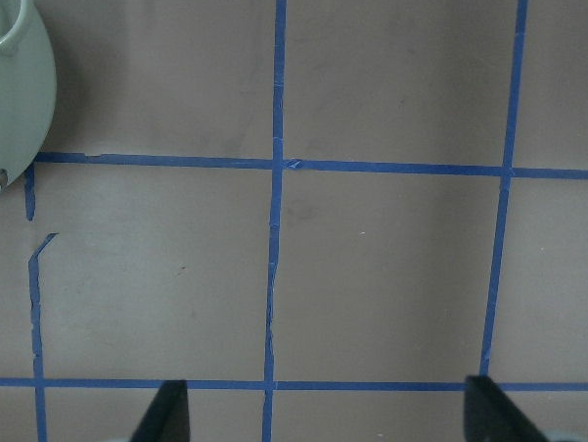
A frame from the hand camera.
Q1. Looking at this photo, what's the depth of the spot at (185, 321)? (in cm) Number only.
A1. 47.4

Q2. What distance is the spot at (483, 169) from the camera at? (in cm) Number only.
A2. 46.7

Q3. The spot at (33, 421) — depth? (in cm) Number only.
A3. 48.1

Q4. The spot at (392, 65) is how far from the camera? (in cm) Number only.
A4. 44.6

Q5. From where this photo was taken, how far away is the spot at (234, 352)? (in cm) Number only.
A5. 48.2

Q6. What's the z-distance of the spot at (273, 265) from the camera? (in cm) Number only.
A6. 47.1

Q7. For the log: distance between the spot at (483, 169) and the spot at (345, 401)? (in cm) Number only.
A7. 28.8

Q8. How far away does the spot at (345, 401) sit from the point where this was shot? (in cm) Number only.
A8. 49.8

